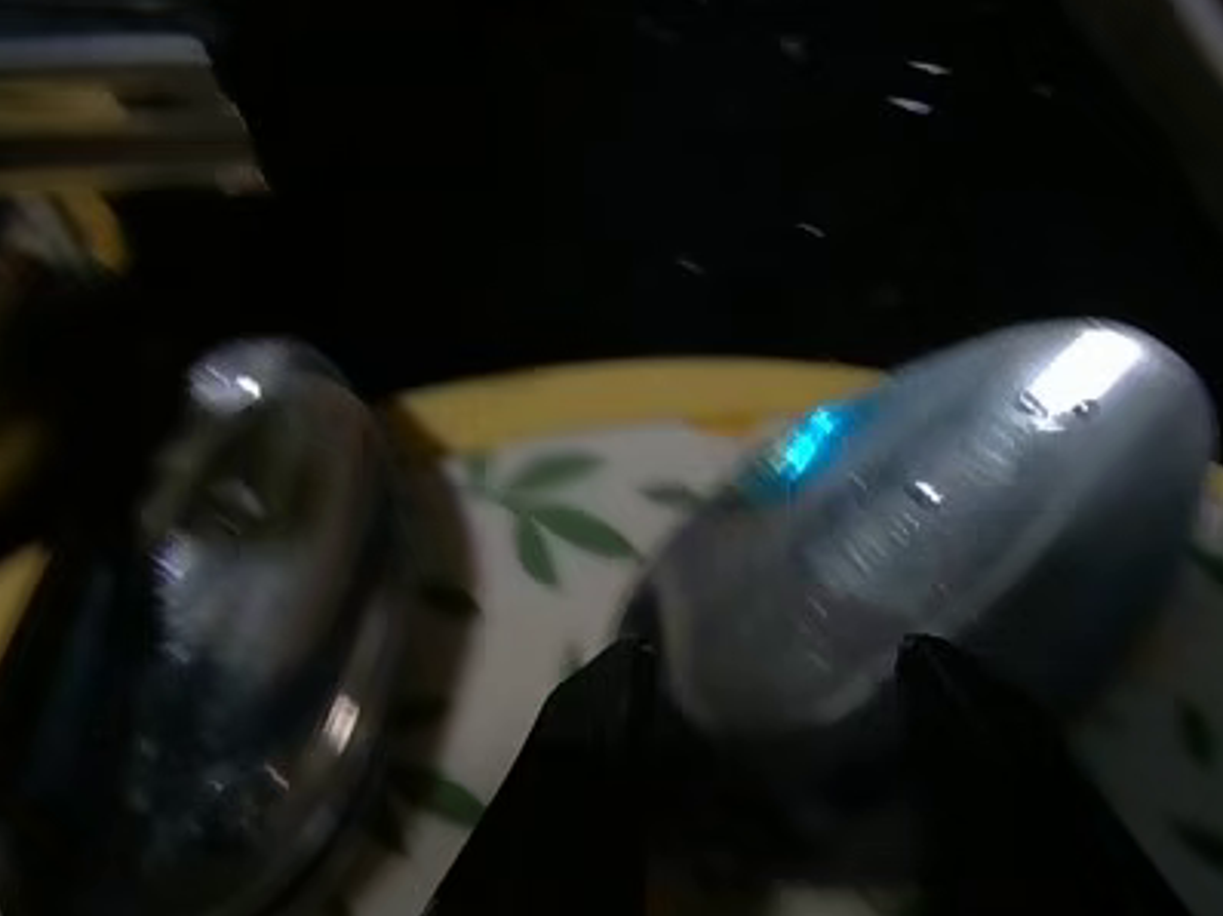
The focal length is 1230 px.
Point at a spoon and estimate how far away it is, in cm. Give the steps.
Pixel: (152, 865)
Opposite edges: (29, 771), (323, 897)
Apparent span = √((323 − 29)² + (897 − 771)²) = 320 px
Physical span ≈ 2.9 cm
Depth = focal length × physical span / apparent span = 1230 × 2.9 / 320 = 11.1 cm
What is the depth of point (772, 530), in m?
0.12
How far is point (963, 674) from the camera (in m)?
0.10
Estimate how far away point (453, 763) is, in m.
0.13
